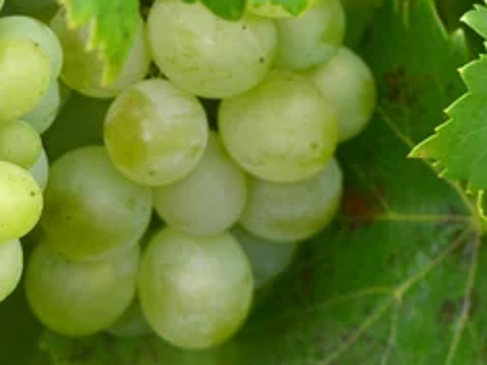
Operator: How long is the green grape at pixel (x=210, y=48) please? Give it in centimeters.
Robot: A ruler laid along the green grape at pixel (x=210, y=48) would read about 2.2 centimeters.
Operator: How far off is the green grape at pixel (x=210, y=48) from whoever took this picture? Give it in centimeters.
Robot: From where the picture was taken, the green grape at pixel (x=210, y=48) is about 36.7 centimeters away.
